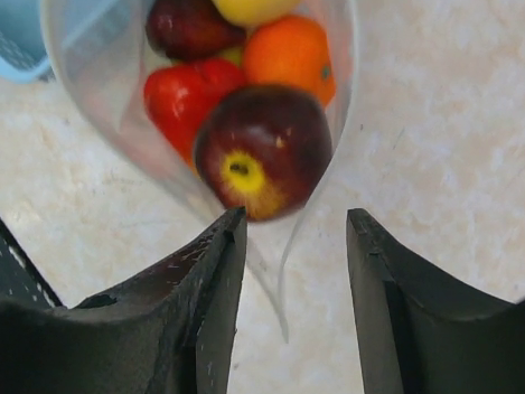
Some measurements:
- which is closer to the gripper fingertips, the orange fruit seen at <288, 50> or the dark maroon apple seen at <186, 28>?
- The orange fruit
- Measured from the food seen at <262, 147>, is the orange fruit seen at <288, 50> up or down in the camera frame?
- Up
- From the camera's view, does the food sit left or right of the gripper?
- Left
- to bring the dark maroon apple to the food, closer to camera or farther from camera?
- Closer
